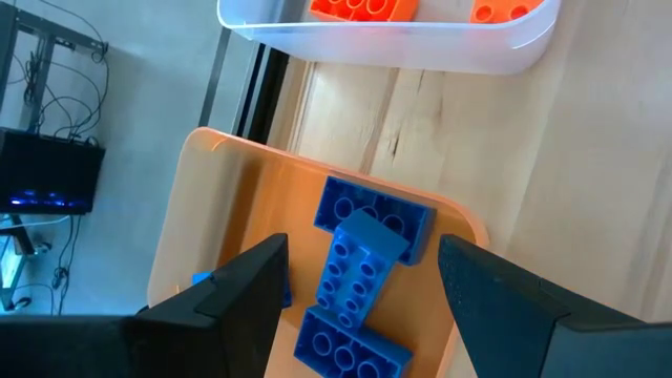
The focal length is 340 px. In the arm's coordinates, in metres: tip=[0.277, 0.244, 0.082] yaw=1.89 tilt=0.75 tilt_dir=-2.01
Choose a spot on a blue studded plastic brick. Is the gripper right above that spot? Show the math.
Blue studded plastic brick: pixel (406, 216)
Where the gripper would land: (453, 246)
Offset right in the picture: about -0.018 m
Offset up in the picture: about 0.015 m
Picture right, in the arm's axes = (cos(yaw), sin(yaw)) = (cos(1.89), sin(1.89)) = (-0.314, 0.949)
Picture up, in the arm's axes = (-sin(yaw), cos(yaw)) = (-0.949, -0.314)
Move = offset right * picture right + offset up * picture up = -0.018 * (-0.314, 0.949) + 0.015 * (-0.949, -0.314) = (-0.009, -0.022) m
Target = tip + move = (0.277, 0.244) + (-0.009, -0.022) = (0.268, 0.222) m
Distance to move = sqrt((-0.009)^2 + (-0.022)^2) = 0.024 m
Lined up (within 0.02 m)? 0.024 >= 0.02, so no
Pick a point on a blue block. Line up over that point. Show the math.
Blue block: pixel (368, 248)
Where the gripper would land: (453, 246)
Offset right in the picture: about -0.025 m
Offset up in the picture: about 0.000 m
Picture right, in the arm's axes = (cos(yaw), sin(yaw)) = (cos(1.89), sin(1.89)) = (-0.314, 0.949)
Picture up, in the arm's axes = (-sin(yaw), cos(yaw)) = (-0.949, -0.314)
Move = offset right * picture right + offset up * picture up = -0.025 * (-0.314, 0.949) + 0.000 * (-0.949, -0.314) = (0.008, -0.024) m
Target = tip + move = (0.277, 0.244) + (0.008, -0.024) = (0.285, 0.220) m
Distance to move = sqrt(0.008^2 + (-0.024)^2) = 0.025 m
Lined up before moving (within 0.02 m)? 0.025 >= 0.02, so no
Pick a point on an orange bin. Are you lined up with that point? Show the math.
Orange bin: pixel (248, 187)
Where the gripper would land: (453, 246)
Offset right in the picture: about -0.149 m
Offset up in the picture: about 0.043 m
Picture right, in the arm's axes = (cos(yaw), sin(yaw)) = (cos(1.89), sin(1.89)) = (-0.314, 0.949)
Picture up, in the arm's axes = (-sin(yaw), cos(yaw)) = (-0.949, -0.314)
Move = offset right * picture right + offset up * picture up = -0.149 * (-0.314, 0.949) + 0.043 * (-0.949, -0.314) = (0.006, -0.155) m
Target = tip + move = (0.277, 0.244) + (0.006, -0.155) = (0.283, 0.089) m
Distance to move = sqrt(0.006^2 + (-0.155)^2) = 0.155 m
Lined up (within 0.02 m)? 0.155 >= 0.02, so no
